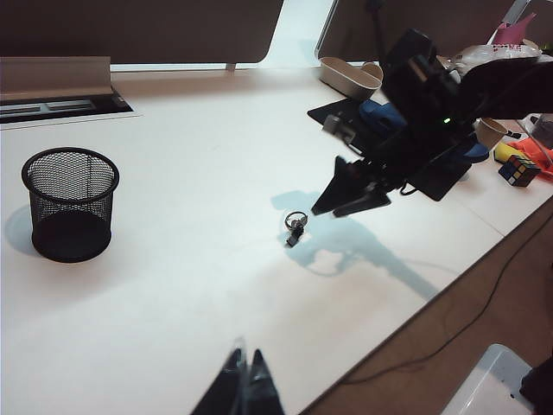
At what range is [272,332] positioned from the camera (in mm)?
460

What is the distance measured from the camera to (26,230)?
0.458m

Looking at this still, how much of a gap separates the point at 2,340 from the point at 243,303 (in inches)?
9.47

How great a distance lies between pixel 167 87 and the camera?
0.816 metres

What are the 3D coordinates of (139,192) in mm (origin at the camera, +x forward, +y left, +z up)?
(564, 207, 23)

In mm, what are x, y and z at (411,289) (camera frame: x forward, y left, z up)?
(592, -193, -121)

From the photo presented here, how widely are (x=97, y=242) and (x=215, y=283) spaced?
0.482 ft

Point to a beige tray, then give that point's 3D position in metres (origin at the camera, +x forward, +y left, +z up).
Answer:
(351,75), at (1.155, -0.198, 0.391)

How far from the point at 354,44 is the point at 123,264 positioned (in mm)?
1029

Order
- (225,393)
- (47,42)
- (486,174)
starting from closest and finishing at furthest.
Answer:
(225,393)
(47,42)
(486,174)

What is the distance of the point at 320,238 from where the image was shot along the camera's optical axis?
0.614 m

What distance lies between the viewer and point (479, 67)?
0.417 meters

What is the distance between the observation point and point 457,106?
0.441 meters

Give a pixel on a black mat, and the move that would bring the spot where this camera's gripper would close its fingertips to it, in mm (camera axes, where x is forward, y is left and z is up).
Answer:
(431,176), offset (792, -342, 110)

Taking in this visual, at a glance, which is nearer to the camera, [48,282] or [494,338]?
[48,282]

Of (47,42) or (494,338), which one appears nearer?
(47,42)

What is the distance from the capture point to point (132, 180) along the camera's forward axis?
57.8 centimetres

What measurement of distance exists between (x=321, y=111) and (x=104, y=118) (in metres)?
0.512

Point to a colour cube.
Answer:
(519, 168)

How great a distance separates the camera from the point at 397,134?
1.621ft
